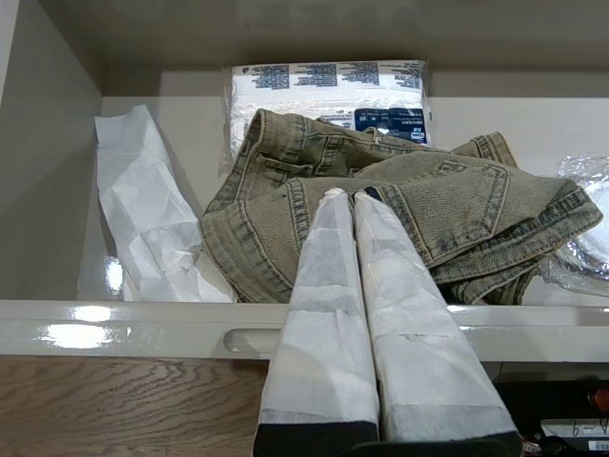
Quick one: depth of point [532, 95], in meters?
Its depth is about 0.518 m.
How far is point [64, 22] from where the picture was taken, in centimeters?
Point [64, 22] sits about 43.1 cm away.
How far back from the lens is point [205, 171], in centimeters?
Depth: 49.6 cm.
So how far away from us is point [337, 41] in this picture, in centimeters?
About 47.5 cm.
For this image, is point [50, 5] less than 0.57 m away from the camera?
yes
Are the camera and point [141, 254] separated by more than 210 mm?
yes
